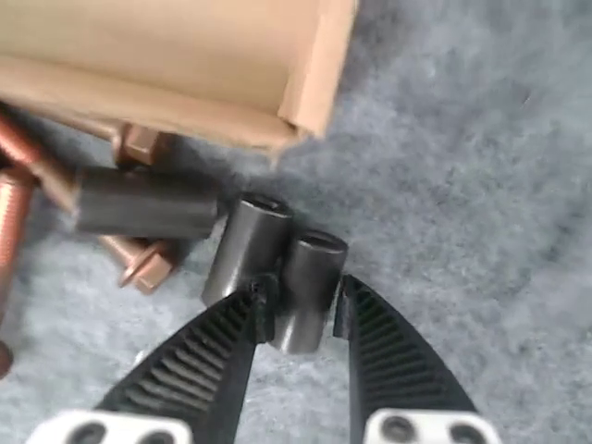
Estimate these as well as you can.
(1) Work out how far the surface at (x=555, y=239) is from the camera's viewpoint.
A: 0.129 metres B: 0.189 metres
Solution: A
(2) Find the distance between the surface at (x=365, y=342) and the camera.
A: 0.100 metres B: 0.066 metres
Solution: A
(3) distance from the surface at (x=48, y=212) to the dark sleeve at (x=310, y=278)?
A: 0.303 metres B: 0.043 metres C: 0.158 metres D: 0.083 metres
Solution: D
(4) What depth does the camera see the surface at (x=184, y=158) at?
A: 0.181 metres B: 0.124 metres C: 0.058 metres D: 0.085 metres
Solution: B
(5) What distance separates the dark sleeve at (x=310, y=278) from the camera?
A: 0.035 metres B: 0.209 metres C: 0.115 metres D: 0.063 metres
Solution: C
